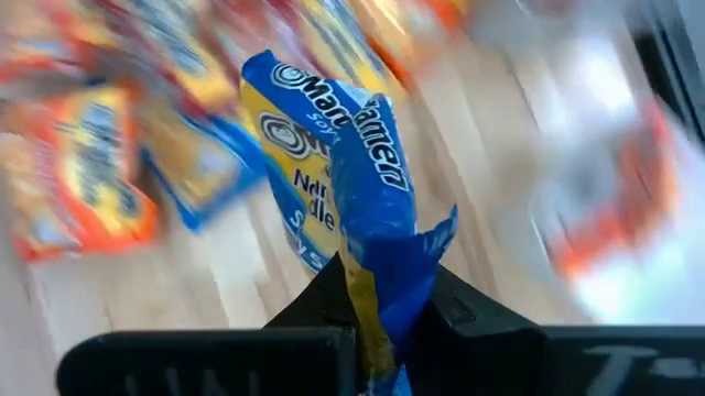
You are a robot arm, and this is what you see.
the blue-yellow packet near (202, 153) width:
7.1 centimeters.
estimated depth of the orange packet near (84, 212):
26.2 centimeters.
